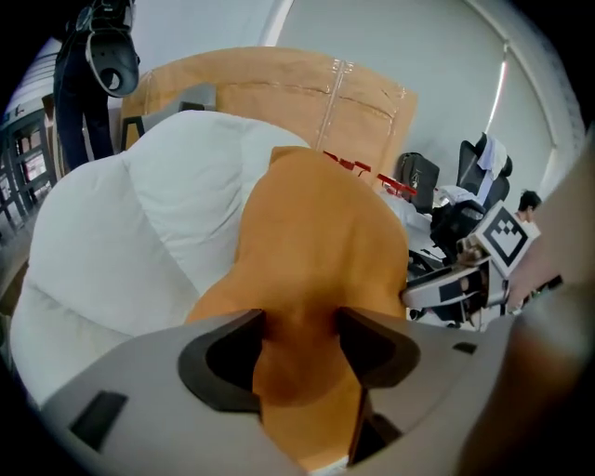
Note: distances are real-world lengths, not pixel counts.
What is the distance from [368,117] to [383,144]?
155mm

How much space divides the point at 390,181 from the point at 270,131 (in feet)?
1.54

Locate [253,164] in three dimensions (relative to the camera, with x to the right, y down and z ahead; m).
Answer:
(-0.095, -0.155, 0.265)

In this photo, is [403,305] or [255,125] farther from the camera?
[255,125]

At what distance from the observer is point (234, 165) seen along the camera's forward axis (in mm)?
248

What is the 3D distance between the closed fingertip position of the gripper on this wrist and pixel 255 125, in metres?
0.36

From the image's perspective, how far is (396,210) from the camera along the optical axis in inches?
20.29

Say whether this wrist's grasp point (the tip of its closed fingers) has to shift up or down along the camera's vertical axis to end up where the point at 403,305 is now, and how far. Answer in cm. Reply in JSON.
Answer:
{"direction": "down", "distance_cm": 4.6}

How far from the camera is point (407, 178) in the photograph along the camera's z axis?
757mm

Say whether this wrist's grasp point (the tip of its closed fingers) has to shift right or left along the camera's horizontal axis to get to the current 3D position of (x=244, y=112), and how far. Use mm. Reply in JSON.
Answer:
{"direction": "left", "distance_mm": 282}

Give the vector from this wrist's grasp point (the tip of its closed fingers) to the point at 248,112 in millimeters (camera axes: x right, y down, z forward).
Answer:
(-262, -691, 431)

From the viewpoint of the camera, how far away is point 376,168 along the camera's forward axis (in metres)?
0.65

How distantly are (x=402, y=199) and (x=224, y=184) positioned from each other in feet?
2.24

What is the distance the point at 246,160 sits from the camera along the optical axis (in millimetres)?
261

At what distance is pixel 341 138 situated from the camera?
59.2 cm

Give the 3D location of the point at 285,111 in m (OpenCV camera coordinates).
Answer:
(-0.064, -0.614, 0.536)

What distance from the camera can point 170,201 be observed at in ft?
0.61

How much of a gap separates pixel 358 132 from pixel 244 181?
646 millimetres

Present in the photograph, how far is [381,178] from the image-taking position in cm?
51.3

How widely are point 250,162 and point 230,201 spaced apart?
0.310 feet

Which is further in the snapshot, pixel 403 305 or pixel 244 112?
pixel 244 112

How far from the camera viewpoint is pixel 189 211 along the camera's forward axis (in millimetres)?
207

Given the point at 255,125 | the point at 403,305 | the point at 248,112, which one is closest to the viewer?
the point at 403,305

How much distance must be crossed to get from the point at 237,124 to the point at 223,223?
8.60 inches

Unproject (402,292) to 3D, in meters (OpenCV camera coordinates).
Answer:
(0.154, 0.081, 0.174)

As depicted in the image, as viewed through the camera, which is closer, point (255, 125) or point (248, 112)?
point (255, 125)

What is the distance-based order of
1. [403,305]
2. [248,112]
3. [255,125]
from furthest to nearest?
[248,112] > [255,125] > [403,305]
